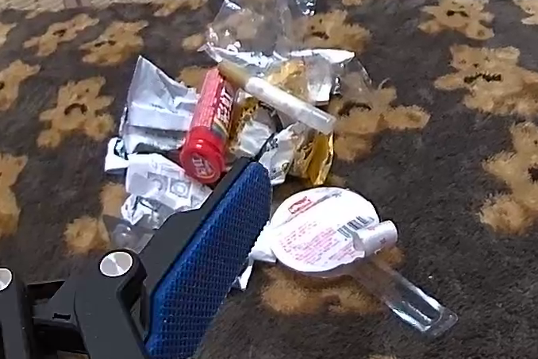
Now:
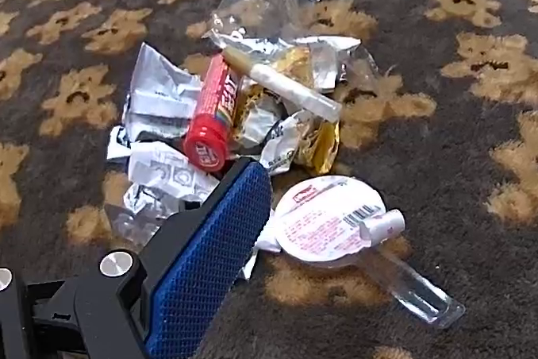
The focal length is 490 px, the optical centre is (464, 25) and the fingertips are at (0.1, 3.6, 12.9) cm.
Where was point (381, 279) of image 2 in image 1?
[375, 288]
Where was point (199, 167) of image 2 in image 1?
[196, 178]
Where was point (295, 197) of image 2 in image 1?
[290, 208]
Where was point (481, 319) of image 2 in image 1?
[473, 328]
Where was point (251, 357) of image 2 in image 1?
out of view
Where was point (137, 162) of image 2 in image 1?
[134, 173]
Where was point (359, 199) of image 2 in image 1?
[353, 210]
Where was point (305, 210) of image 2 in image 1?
[299, 220]
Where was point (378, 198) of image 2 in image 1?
[372, 209]
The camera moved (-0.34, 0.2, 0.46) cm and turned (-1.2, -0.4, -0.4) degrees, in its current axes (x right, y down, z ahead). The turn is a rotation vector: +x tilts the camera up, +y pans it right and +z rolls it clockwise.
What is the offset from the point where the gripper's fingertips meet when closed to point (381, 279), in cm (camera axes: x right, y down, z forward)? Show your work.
In image 1: (375, 288)
Lens distortion: too large to triangulate
Depth by eye ≈ 25.1 cm
Right of the camera ≈ -4.8 cm
Down from the camera ≈ 14.5 cm
Offset = (right, down, depth) − fingertips = (-4.8, 14.5, 25.1) − (0.1, 3.6, 12.9) = (-4.9, 10.9, 12.2) cm
Between the fingers? no
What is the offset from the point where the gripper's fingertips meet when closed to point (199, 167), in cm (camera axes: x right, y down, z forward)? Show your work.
In image 1: (196, 178)
Lens distortion: too large to triangulate
Depth by eye ≈ 27.9 cm
Right of the camera ≈ -17.5 cm
Down from the camera ≈ 9.3 cm
Offset = (right, down, depth) − fingertips = (-17.5, 9.3, 27.9) − (0.1, 3.6, 12.9) = (-17.6, 5.7, 15.0) cm
Between the fingers? no
